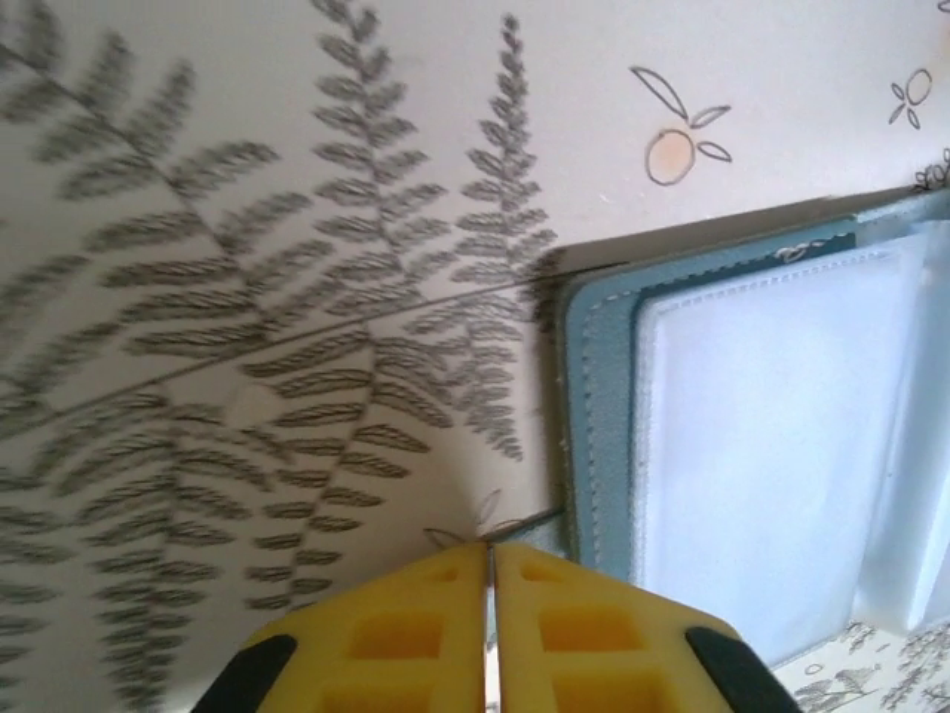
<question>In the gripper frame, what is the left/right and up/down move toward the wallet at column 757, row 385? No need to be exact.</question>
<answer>5 cm right / 2 cm up</answer>
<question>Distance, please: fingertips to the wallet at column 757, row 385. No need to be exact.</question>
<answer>6 cm</answer>
